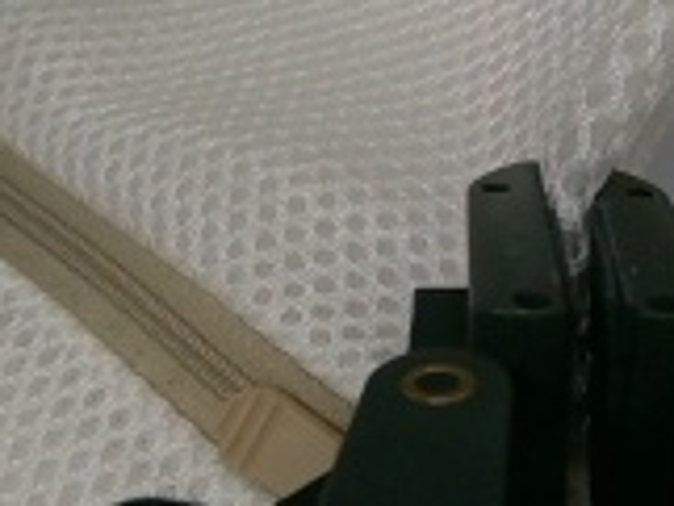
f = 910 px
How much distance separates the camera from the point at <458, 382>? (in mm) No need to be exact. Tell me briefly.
I'd say 71mm.

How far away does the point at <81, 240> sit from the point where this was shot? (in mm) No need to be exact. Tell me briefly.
Depth: 134mm.

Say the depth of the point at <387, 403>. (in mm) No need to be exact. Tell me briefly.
Roughly 68mm.

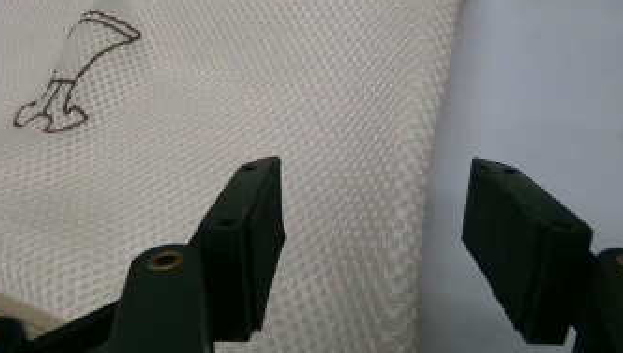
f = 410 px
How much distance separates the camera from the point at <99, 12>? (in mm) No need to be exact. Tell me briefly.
I'd say 230mm.

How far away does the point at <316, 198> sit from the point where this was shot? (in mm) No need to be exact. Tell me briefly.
Depth: 159mm.

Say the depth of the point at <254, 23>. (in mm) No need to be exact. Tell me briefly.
Roughly 219mm.

